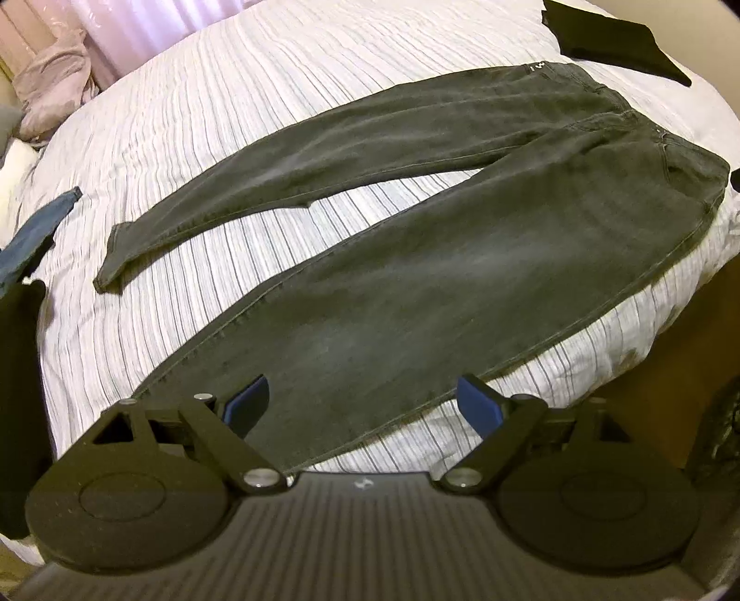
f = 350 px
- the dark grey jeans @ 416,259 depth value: 13.0 inches
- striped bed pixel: 194,106
